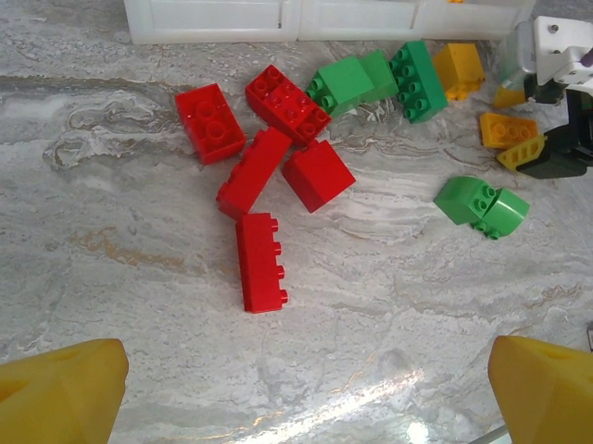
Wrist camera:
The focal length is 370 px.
Judging by eye, the green plastic bricks are 12.3 in from the camera.
A ruler laid along the green plastic bricks would read about 2.6 in.
